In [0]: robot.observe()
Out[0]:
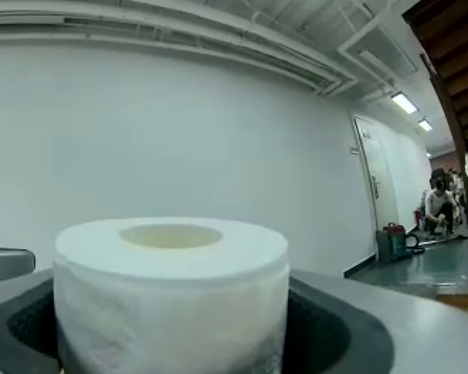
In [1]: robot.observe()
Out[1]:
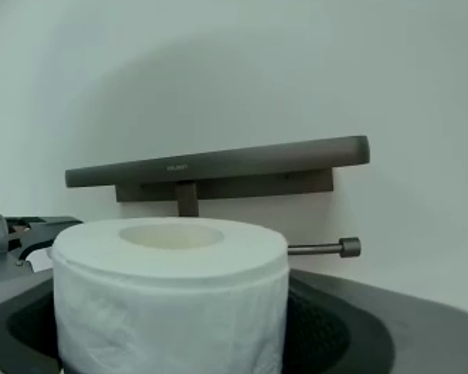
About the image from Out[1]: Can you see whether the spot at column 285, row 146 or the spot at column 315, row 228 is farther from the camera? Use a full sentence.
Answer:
Of the spot at column 285, row 146 and the spot at column 315, row 228, the one farther from the camera is the spot at column 315, row 228.
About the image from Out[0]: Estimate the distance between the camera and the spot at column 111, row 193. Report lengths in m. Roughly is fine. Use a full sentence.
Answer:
The camera's distance to the spot at column 111, row 193 comes out to 1.2 metres.
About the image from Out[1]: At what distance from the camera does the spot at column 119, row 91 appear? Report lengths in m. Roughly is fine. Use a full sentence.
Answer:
The distance from the camera to the spot at column 119, row 91 is 0.3 metres.
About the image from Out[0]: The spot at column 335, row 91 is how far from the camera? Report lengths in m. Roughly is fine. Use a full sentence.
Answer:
From where the picture was taken, the spot at column 335, row 91 is about 2.7 metres away.
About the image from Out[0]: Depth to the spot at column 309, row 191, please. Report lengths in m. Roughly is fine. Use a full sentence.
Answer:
The image puts the spot at column 309, row 191 at a depth of 2.3 metres.
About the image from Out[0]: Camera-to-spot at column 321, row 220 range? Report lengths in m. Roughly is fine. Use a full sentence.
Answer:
The depth of the spot at column 321, row 220 is 2.3 metres.
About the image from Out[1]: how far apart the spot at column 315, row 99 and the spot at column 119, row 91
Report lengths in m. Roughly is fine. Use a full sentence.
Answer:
The spot at column 315, row 99 and the spot at column 119, row 91 sit about 0.3 metres from each other.
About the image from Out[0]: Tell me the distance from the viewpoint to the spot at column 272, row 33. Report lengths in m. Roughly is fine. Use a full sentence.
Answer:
The depth of the spot at column 272, row 33 is 1.6 metres.
